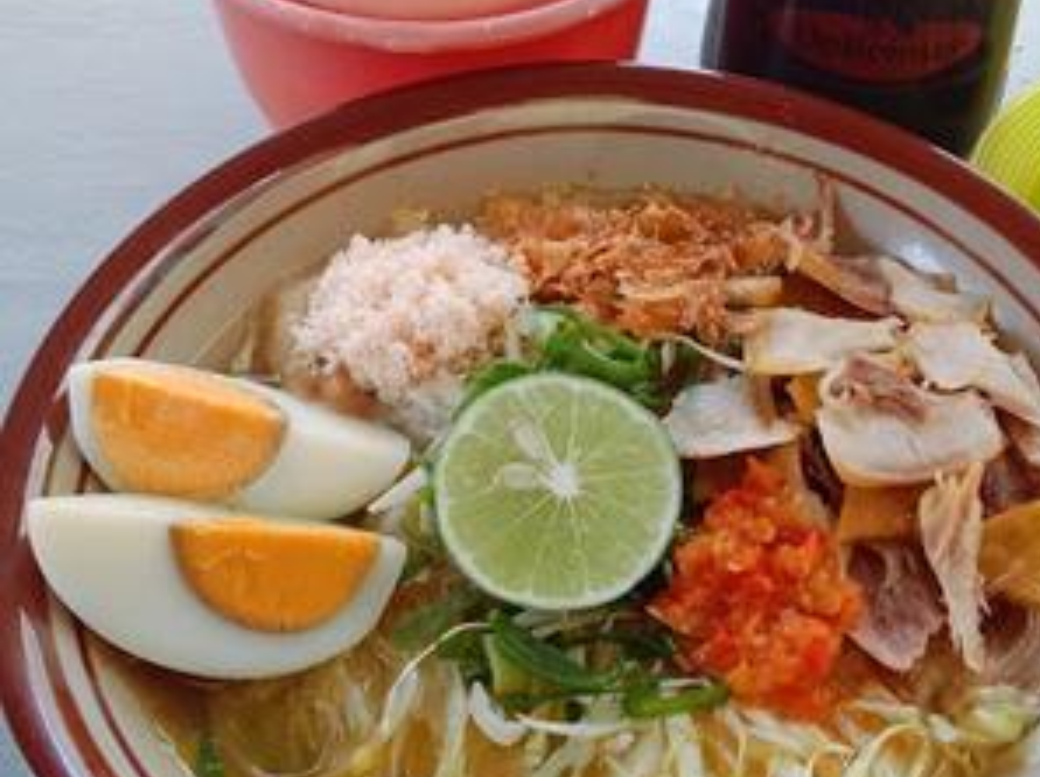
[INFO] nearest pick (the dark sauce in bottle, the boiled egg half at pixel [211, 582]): The boiled egg half.
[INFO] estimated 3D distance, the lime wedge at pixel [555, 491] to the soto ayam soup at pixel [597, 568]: 0.015 meters.
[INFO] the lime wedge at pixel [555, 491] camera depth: 0.458 meters.
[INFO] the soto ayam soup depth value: 0.454 meters.
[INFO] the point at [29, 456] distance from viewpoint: 0.441 meters.
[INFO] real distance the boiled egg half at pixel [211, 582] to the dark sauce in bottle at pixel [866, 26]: 0.170 meters.
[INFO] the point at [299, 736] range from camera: 0.454 meters.
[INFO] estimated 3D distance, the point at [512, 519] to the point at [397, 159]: 0.080 meters.
